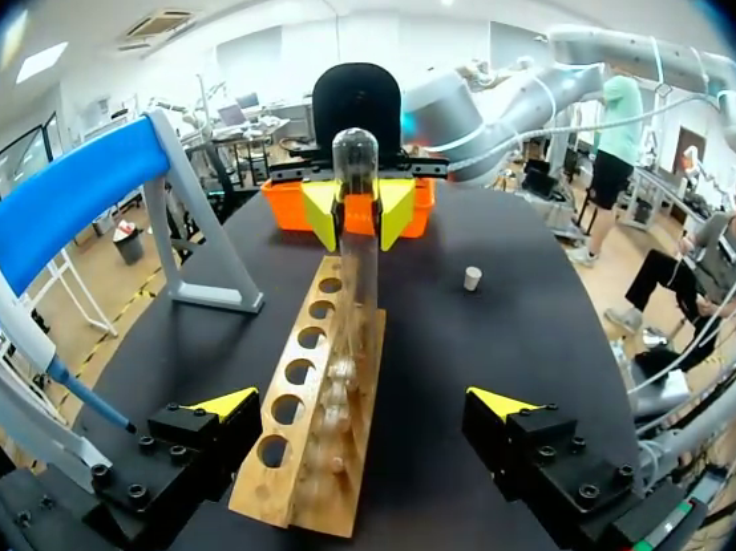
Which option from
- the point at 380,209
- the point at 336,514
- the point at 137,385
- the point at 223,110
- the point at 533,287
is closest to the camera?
the point at 380,209

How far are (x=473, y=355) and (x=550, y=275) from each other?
230mm

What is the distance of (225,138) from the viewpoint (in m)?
1.594

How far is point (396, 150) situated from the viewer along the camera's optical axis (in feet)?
0.685

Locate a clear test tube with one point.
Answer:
[356, 230]

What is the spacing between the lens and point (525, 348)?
0.289m

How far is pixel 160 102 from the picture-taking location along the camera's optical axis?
5.374 ft

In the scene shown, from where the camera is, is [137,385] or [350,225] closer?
[350,225]

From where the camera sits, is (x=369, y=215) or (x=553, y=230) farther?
(x=553, y=230)

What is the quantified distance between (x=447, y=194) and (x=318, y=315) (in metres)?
0.446

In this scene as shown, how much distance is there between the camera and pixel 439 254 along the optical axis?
43.6 cm

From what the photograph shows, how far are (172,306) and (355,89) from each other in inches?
15.10

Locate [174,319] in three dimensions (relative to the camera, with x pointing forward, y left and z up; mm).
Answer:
(330, 275, -59)

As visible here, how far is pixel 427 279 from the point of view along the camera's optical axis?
388 millimetres

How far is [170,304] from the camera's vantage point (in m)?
0.354

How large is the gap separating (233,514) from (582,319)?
0.477 meters

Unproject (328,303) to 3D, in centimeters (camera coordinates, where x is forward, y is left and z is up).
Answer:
(23.8, 3.3, -2.4)

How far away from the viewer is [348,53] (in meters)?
3.795

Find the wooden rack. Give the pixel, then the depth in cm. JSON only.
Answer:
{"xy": [314, 410], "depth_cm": 16.2}
